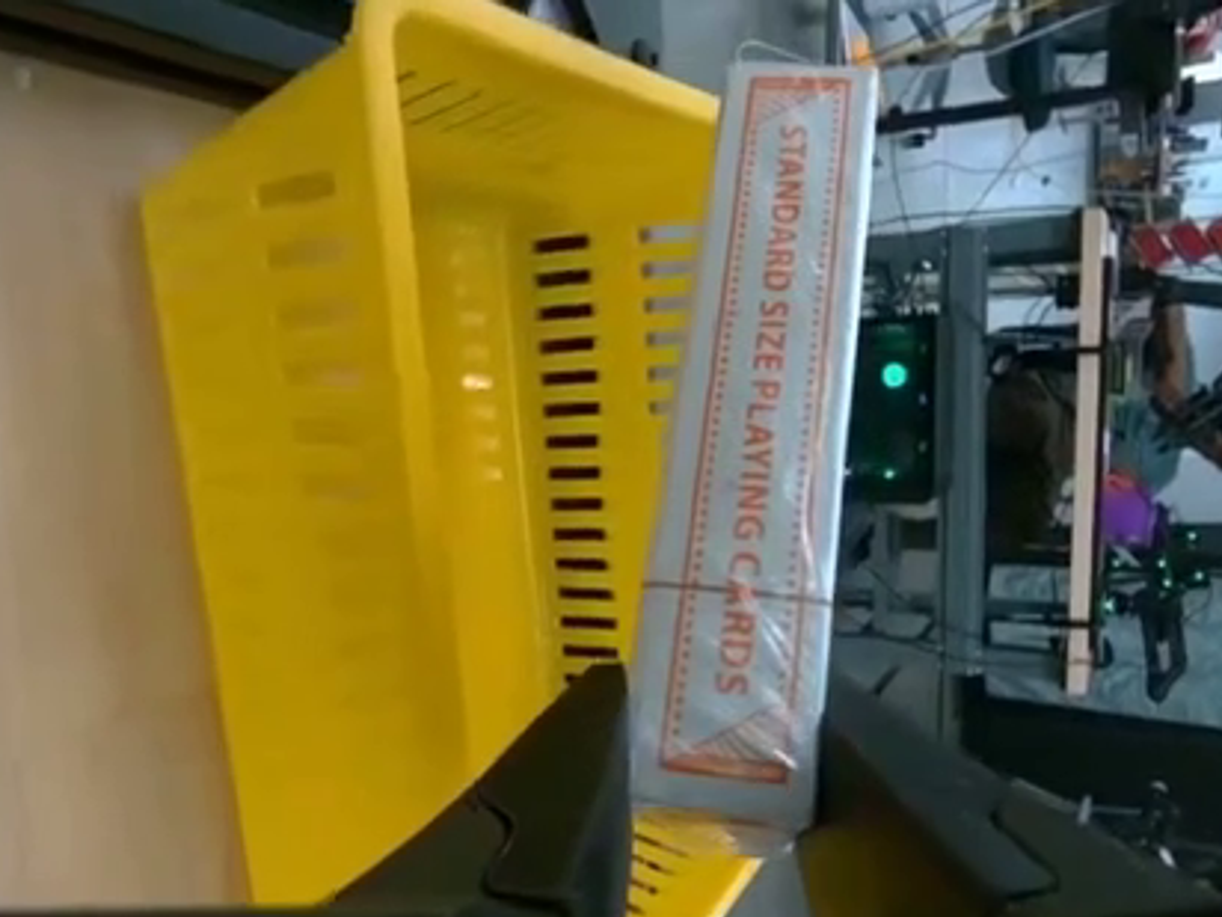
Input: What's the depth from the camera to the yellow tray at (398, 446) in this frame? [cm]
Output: Approx. 10.5 cm
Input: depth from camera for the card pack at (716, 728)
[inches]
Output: Approx. 3.6 in
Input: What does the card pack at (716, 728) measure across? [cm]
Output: Approx. 1.7 cm
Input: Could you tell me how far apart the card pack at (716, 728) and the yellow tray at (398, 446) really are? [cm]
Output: Approx. 4.6 cm
